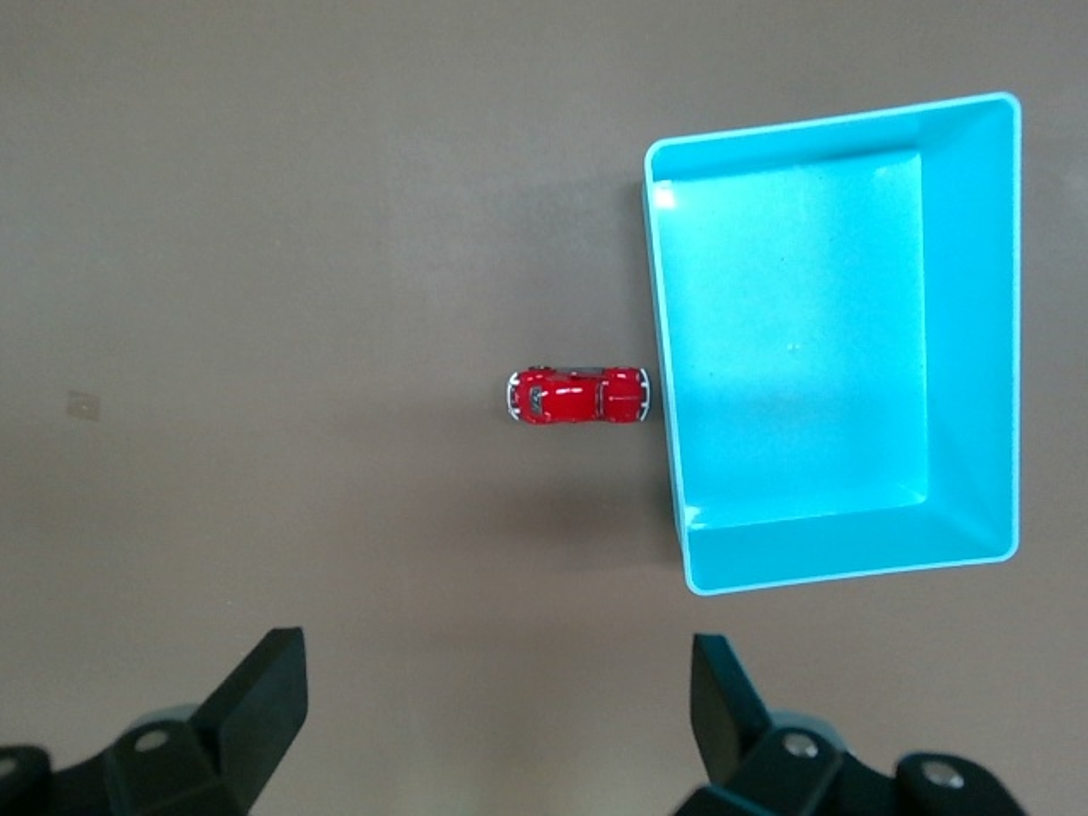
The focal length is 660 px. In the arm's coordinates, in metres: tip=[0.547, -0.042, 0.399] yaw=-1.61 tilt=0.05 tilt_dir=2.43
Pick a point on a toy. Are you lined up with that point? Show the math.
Toy: pixel (546, 395)
Where the gripper would land: (545, 413)
Offset right in the image ≈ 0.000 m
Offset up in the image ≈ 0.015 m
Image right, in the arm's axes = (cos(yaw), sin(yaw)) = (cos(-1.61), sin(-1.61)) = (-0.039, -0.999)
Image up, in the arm's axes = (-sin(yaw), cos(yaw)) = (0.999, -0.039)
Move = offset right × image right + offset up × image up = 0.000 × (-0.039, -0.999) + 0.015 × (0.999, -0.039) = (0.015, -0.001) m
Goal = tip + move = (0.547, -0.042) + (0.015, -0.001) = (0.562, -0.043) m
Length of the move = √(0.015² + (-0.001)²) = 0.015 m
Lined up (within 0.02 m)? 0.015 < 0.02, so yes
